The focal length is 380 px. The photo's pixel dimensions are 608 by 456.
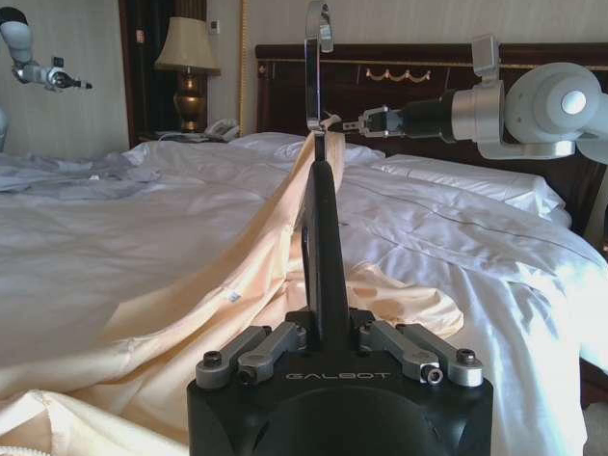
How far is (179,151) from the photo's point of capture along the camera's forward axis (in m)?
1.601

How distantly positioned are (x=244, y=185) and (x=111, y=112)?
287.7cm

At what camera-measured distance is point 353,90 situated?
208.6 centimetres

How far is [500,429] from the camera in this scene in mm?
439

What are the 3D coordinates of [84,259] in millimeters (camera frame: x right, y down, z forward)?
(-397, 58, 684)

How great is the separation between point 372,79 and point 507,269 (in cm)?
151.2

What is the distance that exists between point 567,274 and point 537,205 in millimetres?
647

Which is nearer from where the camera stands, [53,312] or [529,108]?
[529,108]

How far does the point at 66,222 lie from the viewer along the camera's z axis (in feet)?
2.915

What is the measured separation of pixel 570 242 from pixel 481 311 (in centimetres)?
42.9

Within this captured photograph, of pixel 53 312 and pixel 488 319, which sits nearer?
pixel 53 312

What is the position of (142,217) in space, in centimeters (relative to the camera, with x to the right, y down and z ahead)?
(-40.4, -2.6, 94.8)

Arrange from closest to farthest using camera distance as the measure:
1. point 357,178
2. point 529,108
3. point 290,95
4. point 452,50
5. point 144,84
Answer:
point 529,108 → point 357,178 → point 452,50 → point 290,95 → point 144,84

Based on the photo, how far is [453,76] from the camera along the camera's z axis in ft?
5.770

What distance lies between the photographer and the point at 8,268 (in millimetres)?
627

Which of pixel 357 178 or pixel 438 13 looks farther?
pixel 438 13

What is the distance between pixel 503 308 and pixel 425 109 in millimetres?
389

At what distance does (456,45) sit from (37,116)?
10.344 feet

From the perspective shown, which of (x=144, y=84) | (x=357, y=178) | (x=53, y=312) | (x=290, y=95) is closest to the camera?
(x=53, y=312)

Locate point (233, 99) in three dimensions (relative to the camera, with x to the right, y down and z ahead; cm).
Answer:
(-50.0, -91.2, 270.8)

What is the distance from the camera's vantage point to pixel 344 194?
1.129 meters

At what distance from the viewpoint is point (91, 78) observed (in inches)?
129.57

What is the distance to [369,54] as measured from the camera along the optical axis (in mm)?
1981
